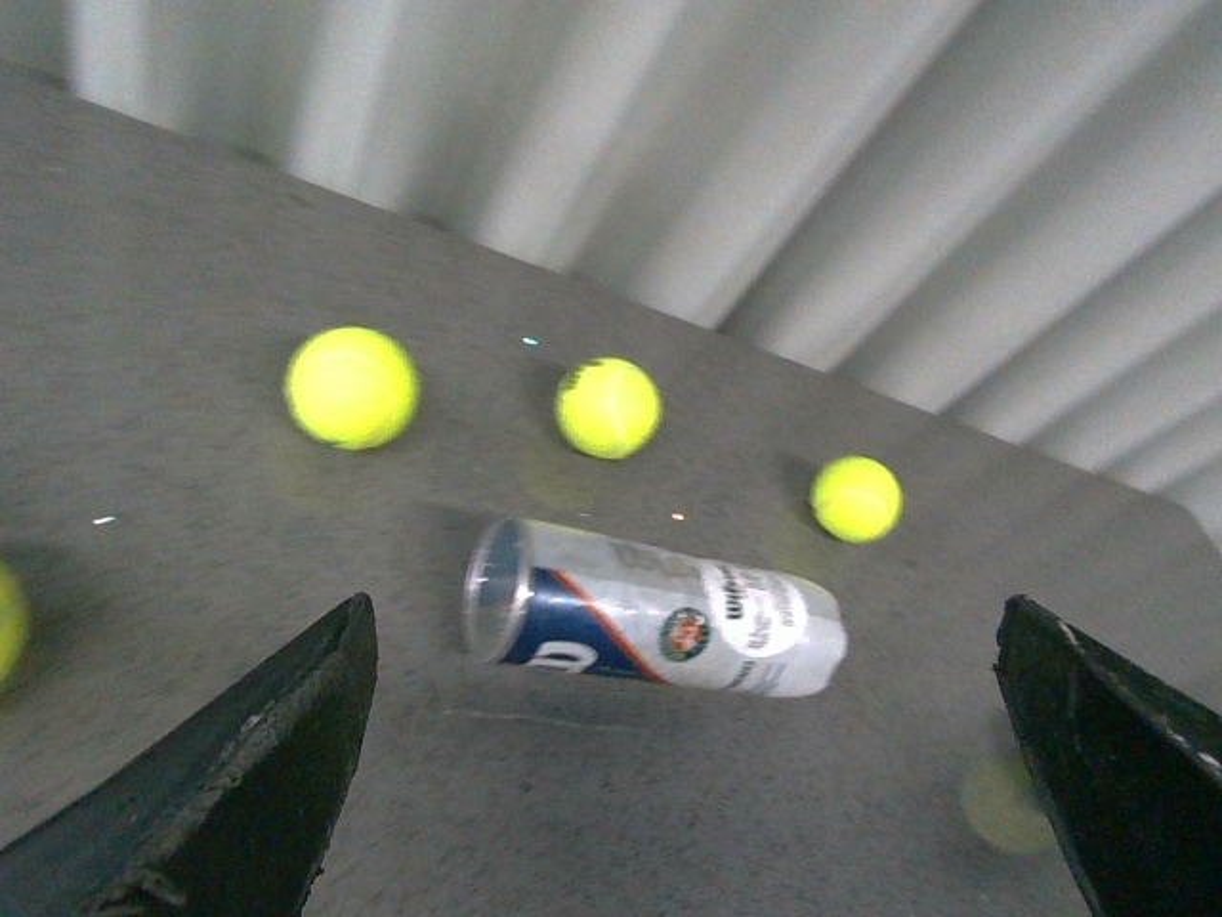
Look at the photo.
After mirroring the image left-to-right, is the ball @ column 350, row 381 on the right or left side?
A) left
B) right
B) right
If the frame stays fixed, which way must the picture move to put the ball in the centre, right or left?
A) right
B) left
A) right
